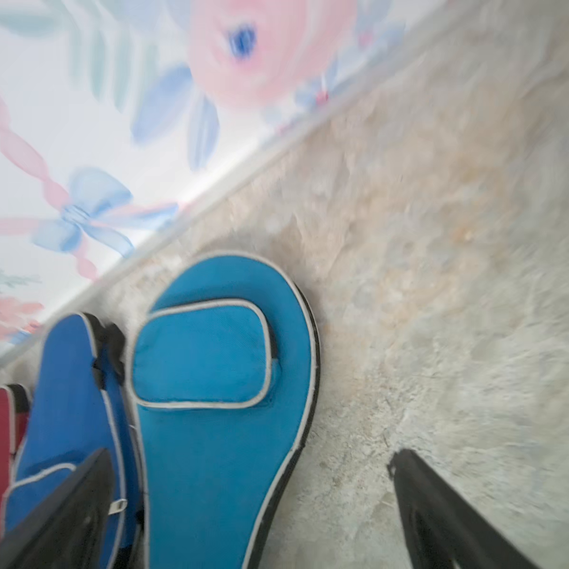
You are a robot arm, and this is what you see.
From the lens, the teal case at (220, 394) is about 23.5 centimeters away.
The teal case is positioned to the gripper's left.
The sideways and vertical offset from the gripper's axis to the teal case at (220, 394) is 3.3 centimeters to the left and 8.4 centimeters down.
